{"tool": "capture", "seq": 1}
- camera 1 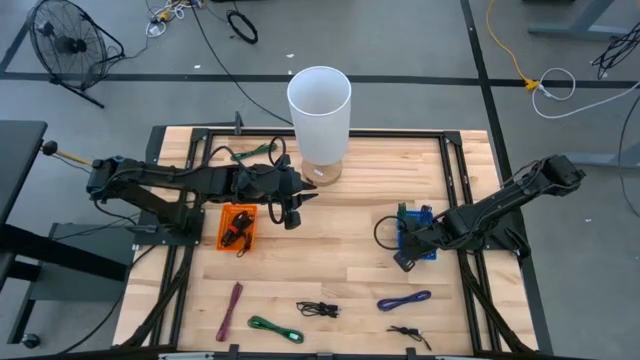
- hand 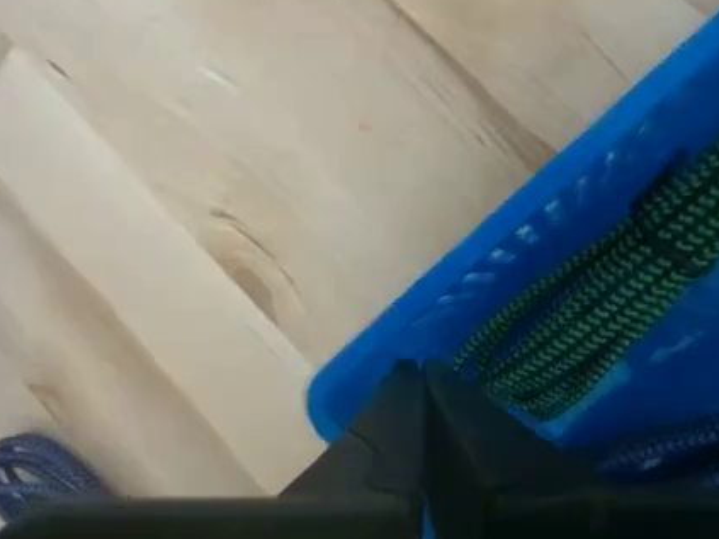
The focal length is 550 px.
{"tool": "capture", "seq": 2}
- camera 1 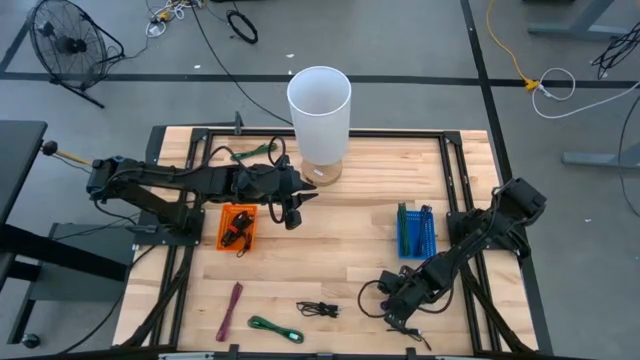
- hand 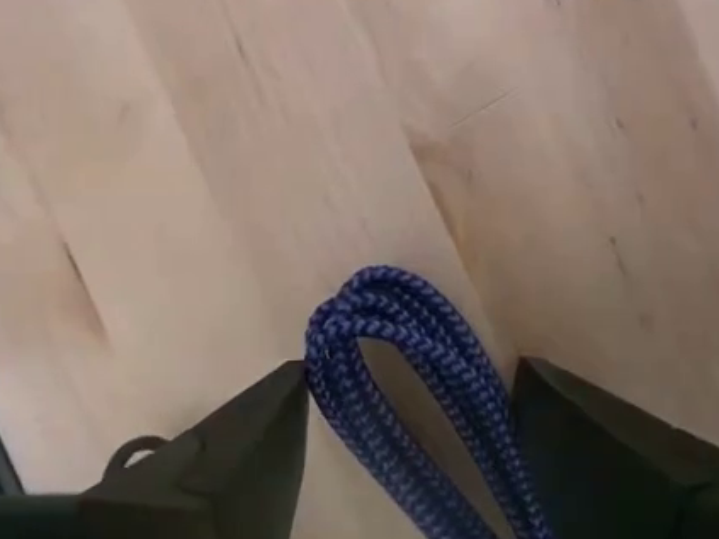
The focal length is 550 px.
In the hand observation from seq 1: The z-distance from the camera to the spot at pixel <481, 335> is 12.8 centimeters.
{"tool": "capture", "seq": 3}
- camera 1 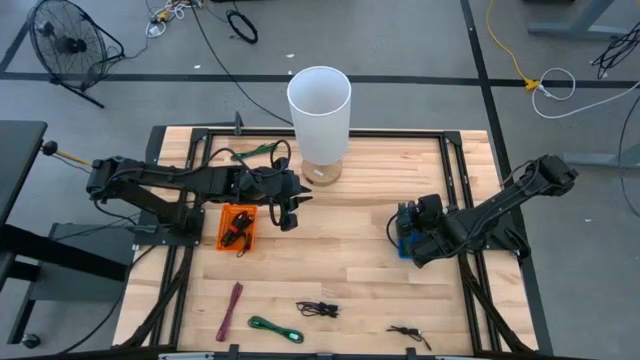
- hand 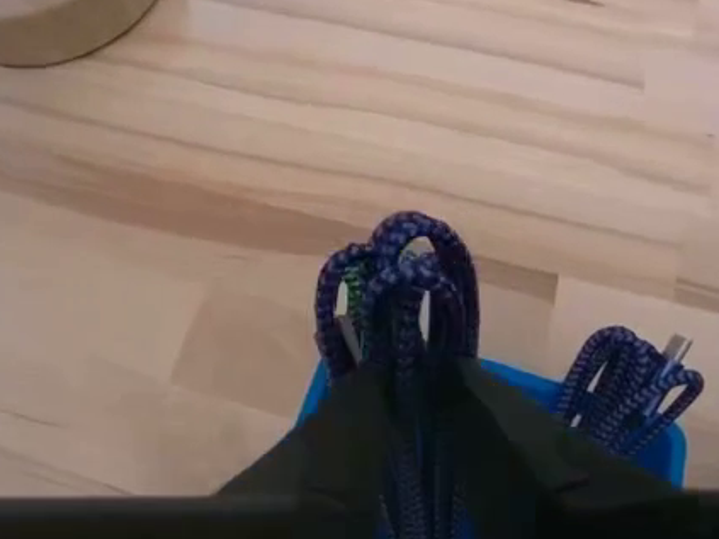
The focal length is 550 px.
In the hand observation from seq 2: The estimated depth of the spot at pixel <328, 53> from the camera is 10.9 centimeters.
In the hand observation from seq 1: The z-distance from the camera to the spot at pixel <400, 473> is 6.2 centimeters.
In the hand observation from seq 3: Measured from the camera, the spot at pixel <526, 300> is 24.2 centimeters away.
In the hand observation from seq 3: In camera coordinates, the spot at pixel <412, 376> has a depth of 10.7 centimeters.
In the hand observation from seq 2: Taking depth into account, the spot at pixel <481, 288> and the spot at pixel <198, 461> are 6.2 centimeters apart.
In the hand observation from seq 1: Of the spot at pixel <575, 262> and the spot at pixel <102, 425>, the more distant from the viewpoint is the spot at pixel <102, 425>.
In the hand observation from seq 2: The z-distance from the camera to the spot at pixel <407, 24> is 10.3 centimeters.
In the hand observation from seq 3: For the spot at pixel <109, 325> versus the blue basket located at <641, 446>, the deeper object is the spot at pixel <109, 325>.
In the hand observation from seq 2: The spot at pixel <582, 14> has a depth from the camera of 9.3 centimeters.
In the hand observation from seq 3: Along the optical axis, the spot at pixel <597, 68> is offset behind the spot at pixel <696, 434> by 7.2 centimeters.
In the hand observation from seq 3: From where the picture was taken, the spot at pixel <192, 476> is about 22.2 centimeters away.
